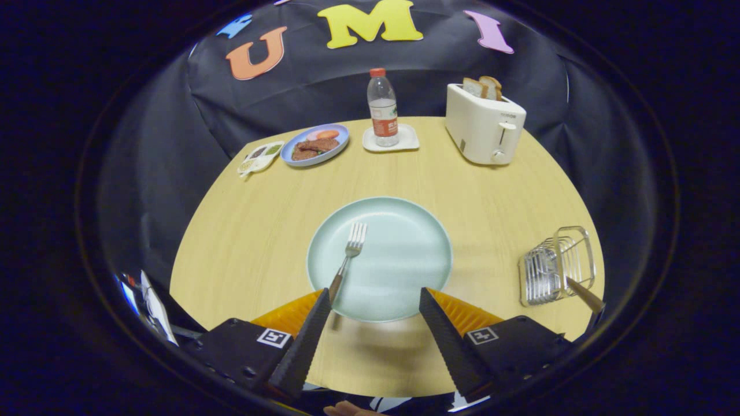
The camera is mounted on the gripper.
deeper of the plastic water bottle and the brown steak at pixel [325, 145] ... brown steak
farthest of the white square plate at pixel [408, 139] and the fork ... white square plate
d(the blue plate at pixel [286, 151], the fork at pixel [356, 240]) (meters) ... 0.39
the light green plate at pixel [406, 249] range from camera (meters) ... 0.26
